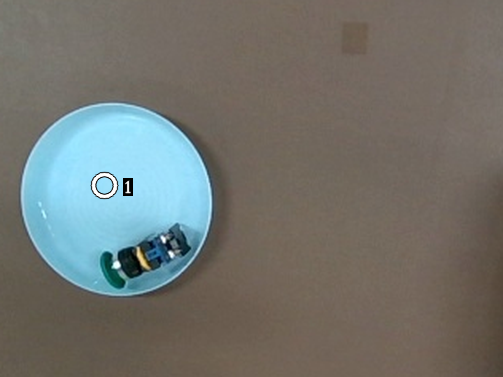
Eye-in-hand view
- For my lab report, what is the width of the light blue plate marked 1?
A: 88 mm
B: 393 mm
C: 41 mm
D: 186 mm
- D
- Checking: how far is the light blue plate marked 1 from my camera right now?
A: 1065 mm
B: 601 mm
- B
